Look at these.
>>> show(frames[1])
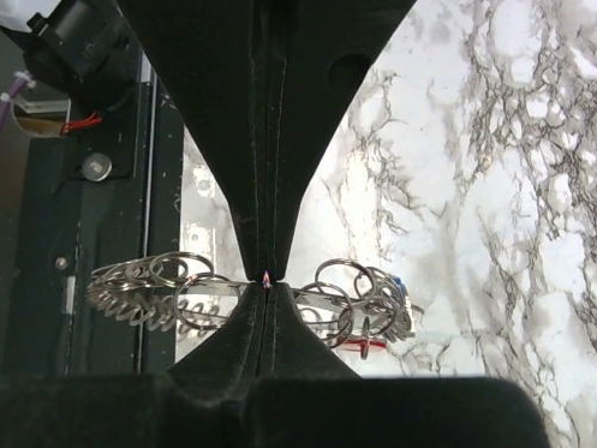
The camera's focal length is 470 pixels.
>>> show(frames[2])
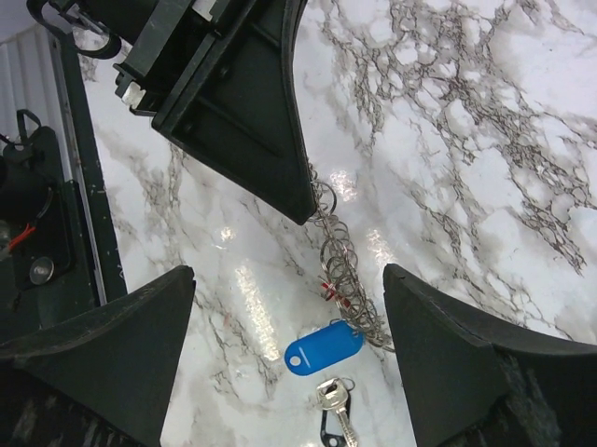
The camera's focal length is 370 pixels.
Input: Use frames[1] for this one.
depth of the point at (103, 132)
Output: 48.4 centimeters
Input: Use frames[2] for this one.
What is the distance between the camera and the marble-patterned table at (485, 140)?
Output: 33.2 centimeters
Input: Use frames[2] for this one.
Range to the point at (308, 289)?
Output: 32.8 centimeters
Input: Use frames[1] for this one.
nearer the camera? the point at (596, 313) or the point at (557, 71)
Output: The point at (596, 313)
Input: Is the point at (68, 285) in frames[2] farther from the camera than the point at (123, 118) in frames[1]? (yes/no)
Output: No
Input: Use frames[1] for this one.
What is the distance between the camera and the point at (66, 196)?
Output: 46.9 centimeters
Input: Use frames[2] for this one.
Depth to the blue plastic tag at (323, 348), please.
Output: 30.4 centimeters
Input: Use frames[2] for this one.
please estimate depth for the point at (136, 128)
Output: 43.0 centimeters
